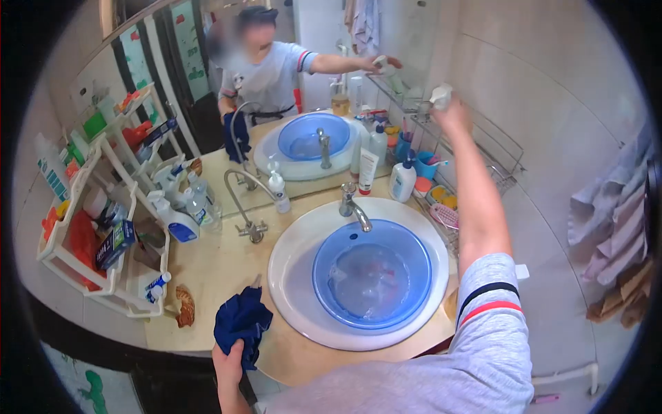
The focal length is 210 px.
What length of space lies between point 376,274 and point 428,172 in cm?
39.2

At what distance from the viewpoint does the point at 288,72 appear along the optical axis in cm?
84.1

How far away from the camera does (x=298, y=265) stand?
1.914 ft

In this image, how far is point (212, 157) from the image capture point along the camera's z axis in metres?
0.83

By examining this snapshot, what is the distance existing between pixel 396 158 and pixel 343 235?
0.37m

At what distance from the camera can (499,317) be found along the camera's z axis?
0.16 meters

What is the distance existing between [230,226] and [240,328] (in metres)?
0.41

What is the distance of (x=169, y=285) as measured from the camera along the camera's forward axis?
501mm

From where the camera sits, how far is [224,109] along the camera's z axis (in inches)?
36.24

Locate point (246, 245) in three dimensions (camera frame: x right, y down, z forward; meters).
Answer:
(-0.290, 0.121, 0.632)

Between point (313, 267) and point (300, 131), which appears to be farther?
point (300, 131)

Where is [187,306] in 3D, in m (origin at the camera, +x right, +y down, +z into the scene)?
(-0.425, 0.282, 0.445)

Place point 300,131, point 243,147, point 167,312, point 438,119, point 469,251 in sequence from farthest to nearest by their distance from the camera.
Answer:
point 300,131 > point 243,147 > point 167,312 > point 438,119 > point 469,251

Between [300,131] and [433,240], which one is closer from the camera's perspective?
[433,240]

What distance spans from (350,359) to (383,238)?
397 millimetres

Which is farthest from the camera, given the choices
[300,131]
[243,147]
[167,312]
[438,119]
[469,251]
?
[300,131]

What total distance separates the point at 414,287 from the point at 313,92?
4.856 ft

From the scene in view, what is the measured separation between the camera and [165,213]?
1.577 feet

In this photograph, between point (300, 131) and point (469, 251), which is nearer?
point (469, 251)

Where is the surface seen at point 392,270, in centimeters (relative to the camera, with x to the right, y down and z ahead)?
(18.0, 20.3, 64.5)

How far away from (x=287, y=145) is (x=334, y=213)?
0.46 metres

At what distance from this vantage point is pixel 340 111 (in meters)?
1.06

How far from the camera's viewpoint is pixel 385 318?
1.749ft
